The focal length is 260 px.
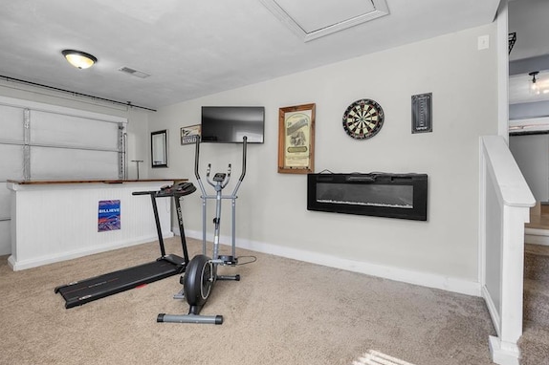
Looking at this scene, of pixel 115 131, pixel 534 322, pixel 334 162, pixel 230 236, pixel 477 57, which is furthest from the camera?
pixel 115 131

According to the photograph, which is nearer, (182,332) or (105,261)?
(182,332)

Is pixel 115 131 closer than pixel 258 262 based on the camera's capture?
No

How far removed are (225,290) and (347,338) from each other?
1224 millimetres

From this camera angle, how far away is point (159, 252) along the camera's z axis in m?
3.77

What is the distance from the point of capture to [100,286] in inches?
99.2

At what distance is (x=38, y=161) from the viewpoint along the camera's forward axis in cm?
403

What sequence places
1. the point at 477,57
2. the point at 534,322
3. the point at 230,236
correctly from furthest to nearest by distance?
the point at 230,236 → the point at 477,57 → the point at 534,322

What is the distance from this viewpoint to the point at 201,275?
6.94ft

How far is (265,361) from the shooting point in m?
1.61

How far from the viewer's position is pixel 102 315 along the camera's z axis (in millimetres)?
2080

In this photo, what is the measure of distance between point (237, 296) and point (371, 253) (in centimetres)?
158

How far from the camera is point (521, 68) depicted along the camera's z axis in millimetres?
4474

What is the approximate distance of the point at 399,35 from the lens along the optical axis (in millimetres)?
2614

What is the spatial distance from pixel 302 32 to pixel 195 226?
3.57 m

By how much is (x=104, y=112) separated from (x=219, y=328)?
4678mm

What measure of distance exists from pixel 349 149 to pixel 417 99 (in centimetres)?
84

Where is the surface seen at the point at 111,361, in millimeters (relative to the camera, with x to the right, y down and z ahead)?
(-998, 1096, 1577)

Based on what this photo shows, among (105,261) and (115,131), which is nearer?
(105,261)

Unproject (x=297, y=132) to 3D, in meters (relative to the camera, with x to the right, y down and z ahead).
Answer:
(0.31, -0.67, 3.50)

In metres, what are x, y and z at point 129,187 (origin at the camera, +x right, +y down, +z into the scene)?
(-2.31, 0.08, 4.09)

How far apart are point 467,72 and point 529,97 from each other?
7.14 metres

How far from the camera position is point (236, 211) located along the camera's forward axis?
13.5 ft
